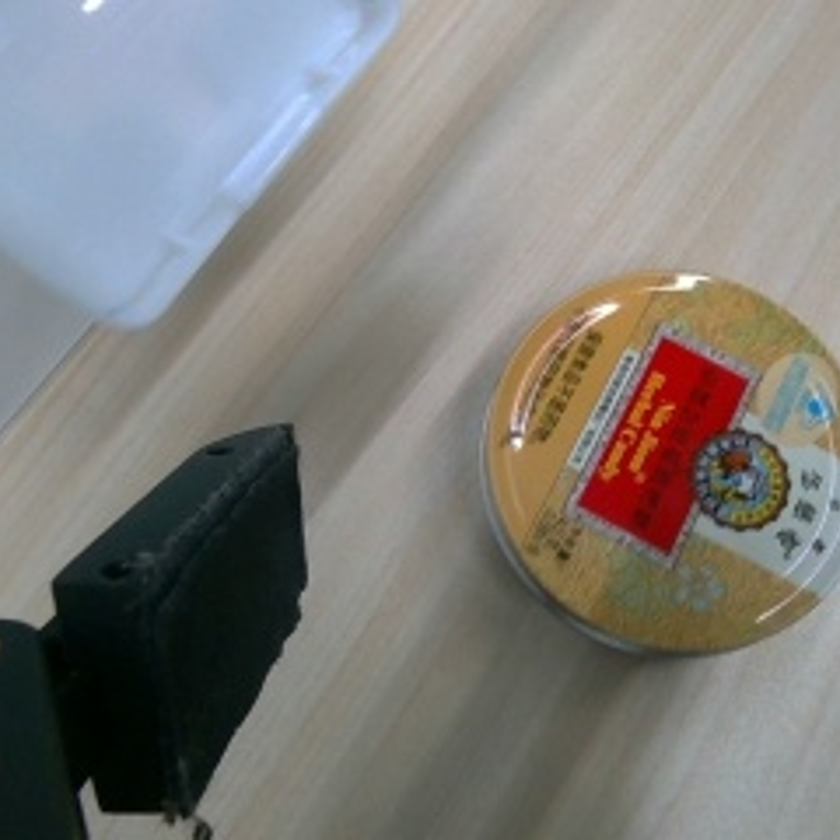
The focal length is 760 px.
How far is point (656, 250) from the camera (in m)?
0.174
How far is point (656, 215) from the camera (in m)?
0.177
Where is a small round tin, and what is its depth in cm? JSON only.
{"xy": [673, 460], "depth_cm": 13.6}
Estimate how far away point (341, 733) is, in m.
0.141
